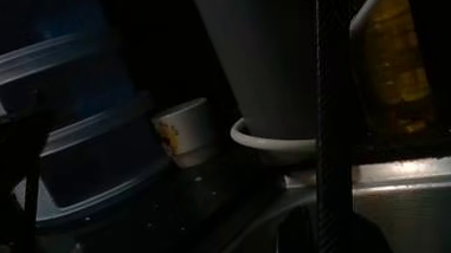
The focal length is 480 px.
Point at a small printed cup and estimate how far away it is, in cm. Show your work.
Location: (184, 127)
Endpoints: (177, 105), (197, 163)
Apparent size = sqrt((197 - 177)**2 + (163 - 105)**2) = 61 px
True size ~ 8.5 cm
Depth = focal length * true size / apparent size = 480 * 8.5 / 61 = 66.9 cm
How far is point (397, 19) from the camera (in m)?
0.466
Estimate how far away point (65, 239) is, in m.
0.552
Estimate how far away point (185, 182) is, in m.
0.609
